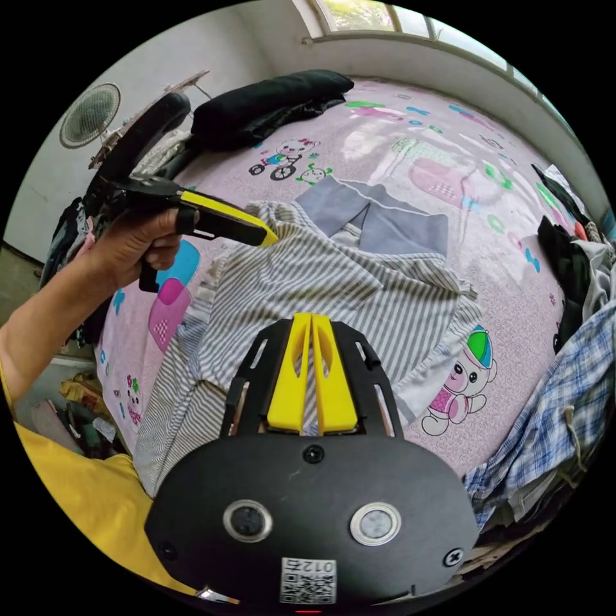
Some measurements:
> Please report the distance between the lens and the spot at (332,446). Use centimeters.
about 4.6 cm
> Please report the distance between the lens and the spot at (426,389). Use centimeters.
about 15.5 cm
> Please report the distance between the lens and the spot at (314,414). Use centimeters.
about 17.4 cm
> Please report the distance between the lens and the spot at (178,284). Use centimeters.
about 28.6 cm
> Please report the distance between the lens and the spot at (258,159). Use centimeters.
about 33.2 cm
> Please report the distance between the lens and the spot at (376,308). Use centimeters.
about 18.9 cm
